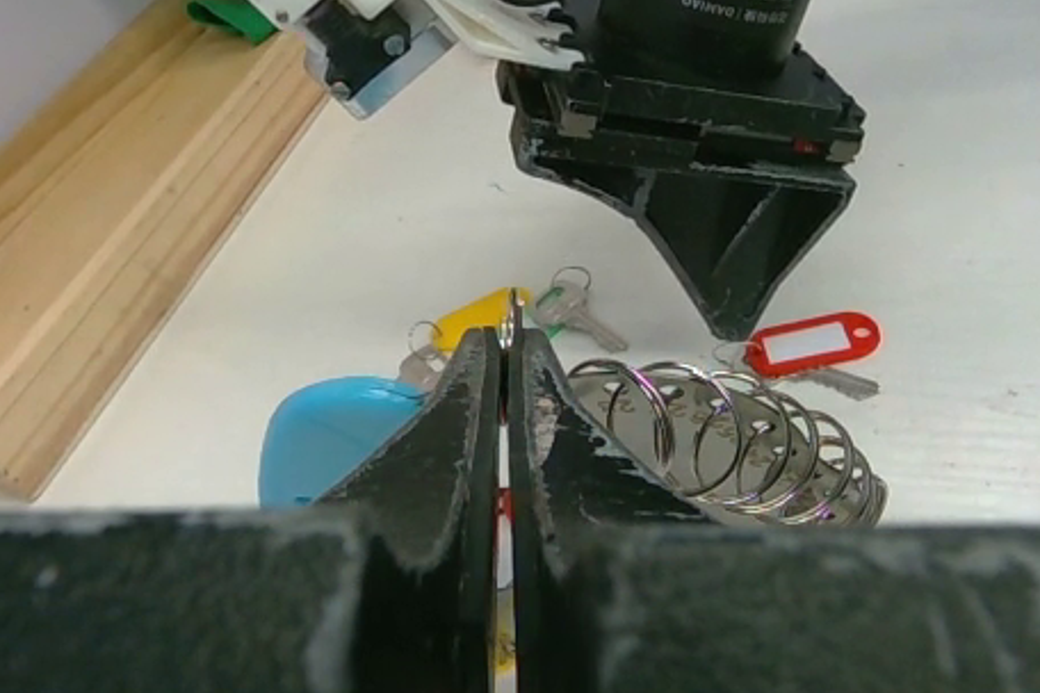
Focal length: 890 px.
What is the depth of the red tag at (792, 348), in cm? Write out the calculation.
Real size ≈ 5.0 cm
Edge pixels: (746, 359), (879, 329)
Size in the image = √((879 − 746)² + (359 − 329)²) = 136 px
Distance from the camera = focal length × real size ÷ size in the image = 890 × 5.0 ÷ 136 = 32.7 cm
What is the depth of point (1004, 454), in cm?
27.6
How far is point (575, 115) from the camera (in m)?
0.225
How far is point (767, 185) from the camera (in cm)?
26.6
